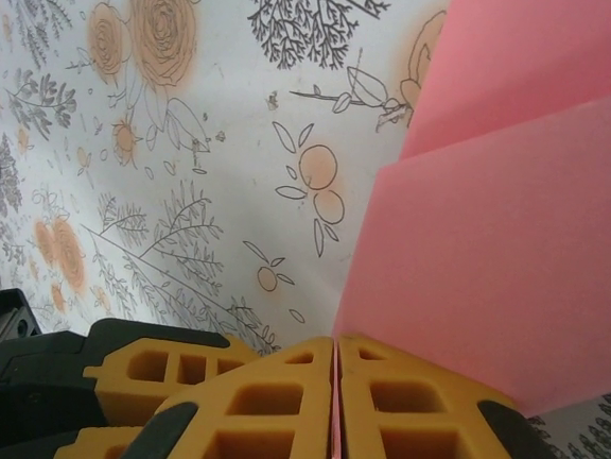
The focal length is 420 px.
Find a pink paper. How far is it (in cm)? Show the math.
Pixel: (513, 261)
Opposite edges: (484, 136), (562, 404)
Apparent span = √((562 - 484)² + (404 - 136)²) = 279 px
Physical span ≈ 4.7 cm
Distance from the camera = focal length × physical span / apparent span = 420 × 4.7 / 279 = 7.1 cm
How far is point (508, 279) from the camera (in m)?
0.071
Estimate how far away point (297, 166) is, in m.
0.109
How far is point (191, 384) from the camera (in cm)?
12.5
